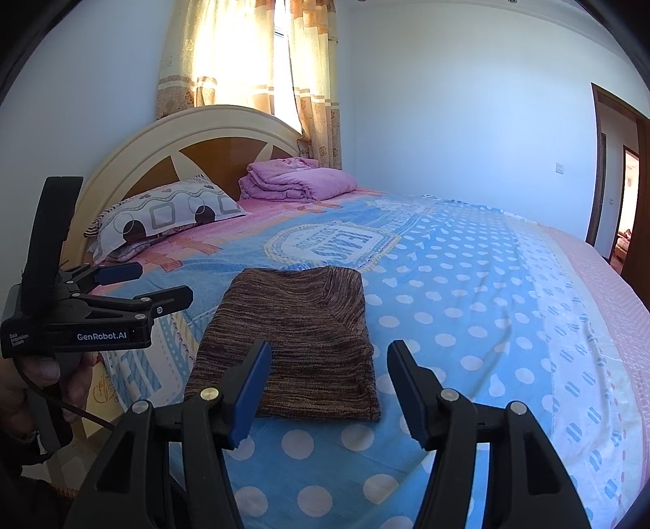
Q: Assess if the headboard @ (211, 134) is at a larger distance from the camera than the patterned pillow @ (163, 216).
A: yes
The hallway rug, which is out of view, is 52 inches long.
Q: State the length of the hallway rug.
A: The hallway rug is 52 inches long.
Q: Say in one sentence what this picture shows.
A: A folded brown garment lies on a bed with a blue patterned cover, with black gripper jaws in the foreground.
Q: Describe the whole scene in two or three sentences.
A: A bedroom with pale walls holds a large bed with a curved headboard, a patterned pillow and a folded pinkish-purple quilt. A folded brown textile rests on the blue patterned bed cover, in front of black gripper jaws. Light comes through a curtained window behind the bed, and a doorway stands open on the right.
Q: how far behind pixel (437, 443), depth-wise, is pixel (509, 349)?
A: 203 mm
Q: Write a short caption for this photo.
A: Folded brown garment on a bed
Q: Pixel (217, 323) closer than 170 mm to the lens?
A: no
